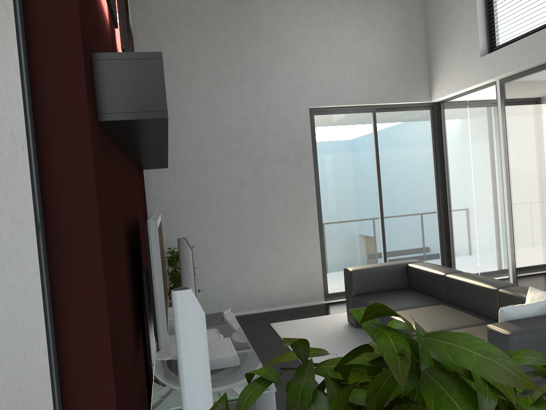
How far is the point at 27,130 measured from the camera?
175 centimetres

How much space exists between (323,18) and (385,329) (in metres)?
6.68

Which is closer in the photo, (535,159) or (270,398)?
(270,398)

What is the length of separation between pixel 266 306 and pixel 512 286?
3289 mm

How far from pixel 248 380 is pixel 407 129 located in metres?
6.83

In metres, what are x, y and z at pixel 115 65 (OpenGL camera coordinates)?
(-0.70, 0.62, -2.10)

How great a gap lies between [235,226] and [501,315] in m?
3.78

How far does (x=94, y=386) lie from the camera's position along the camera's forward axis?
186cm

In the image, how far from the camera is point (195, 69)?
6.11 m

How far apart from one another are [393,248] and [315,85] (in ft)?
8.51

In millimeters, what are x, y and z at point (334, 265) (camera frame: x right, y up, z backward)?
(868, -845, -6664)

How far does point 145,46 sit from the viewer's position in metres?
5.98

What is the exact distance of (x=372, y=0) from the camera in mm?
6630

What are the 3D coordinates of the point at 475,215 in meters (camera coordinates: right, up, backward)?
(2.72, -0.15, -6.34)

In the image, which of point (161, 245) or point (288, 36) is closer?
point (161, 245)

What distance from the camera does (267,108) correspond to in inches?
249

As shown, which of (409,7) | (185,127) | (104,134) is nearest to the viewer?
(104,134)

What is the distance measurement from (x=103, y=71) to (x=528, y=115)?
4813mm

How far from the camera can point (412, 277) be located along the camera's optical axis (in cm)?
523

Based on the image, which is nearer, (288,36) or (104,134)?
(104,134)

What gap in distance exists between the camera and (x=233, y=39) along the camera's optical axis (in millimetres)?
6215

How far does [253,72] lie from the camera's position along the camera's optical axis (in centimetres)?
627

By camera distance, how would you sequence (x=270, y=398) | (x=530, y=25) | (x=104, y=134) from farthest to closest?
(x=530, y=25) → (x=270, y=398) → (x=104, y=134)
